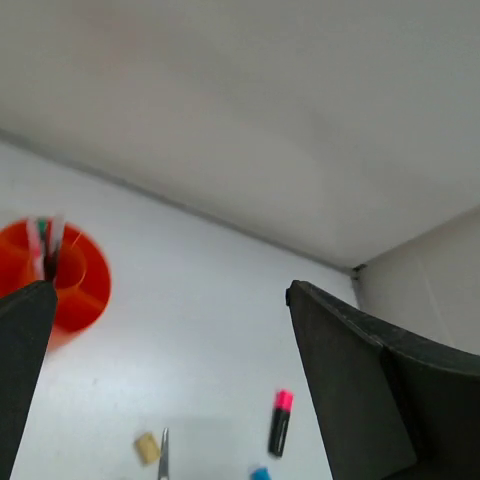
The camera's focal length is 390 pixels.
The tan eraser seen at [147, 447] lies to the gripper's left.
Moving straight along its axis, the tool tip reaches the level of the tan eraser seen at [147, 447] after 3.1 cm.
